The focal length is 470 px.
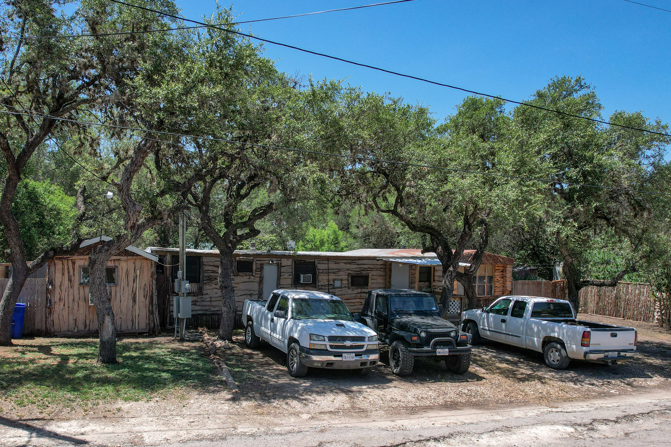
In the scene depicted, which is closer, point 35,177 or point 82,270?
point 82,270

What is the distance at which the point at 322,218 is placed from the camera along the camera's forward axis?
54.4 ft

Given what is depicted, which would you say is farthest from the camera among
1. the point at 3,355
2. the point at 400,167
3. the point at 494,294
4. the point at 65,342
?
the point at 494,294

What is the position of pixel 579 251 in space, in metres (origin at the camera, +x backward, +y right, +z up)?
(-17.75, 8.67, -1.05)

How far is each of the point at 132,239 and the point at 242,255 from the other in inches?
272

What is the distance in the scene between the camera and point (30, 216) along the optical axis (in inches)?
673

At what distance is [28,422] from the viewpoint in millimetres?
6761

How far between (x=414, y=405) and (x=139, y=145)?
835 centimetres

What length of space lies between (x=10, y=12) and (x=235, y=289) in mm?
10833

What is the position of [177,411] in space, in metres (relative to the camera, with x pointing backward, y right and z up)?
(-7.83, -2.71, -3.23)

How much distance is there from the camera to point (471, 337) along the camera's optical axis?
15.7 meters

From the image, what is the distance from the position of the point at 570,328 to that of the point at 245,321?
345 inches

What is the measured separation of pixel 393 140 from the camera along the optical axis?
15.2 meters

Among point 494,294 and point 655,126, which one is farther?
point 494,294

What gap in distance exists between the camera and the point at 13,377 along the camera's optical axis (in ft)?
28.6

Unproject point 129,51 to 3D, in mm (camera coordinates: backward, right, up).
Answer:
(-11564, -5106, 4256)

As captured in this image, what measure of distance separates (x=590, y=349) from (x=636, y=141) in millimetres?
8059

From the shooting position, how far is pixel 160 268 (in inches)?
648

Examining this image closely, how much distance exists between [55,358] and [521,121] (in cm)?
1571

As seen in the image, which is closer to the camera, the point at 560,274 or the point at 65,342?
the point at 65,342

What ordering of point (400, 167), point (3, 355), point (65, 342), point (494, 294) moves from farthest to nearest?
point (494, 294) → point (400, 167) → point (65, 342) → point (3, 355)

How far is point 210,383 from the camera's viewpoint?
31.2ft

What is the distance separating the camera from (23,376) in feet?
29.1
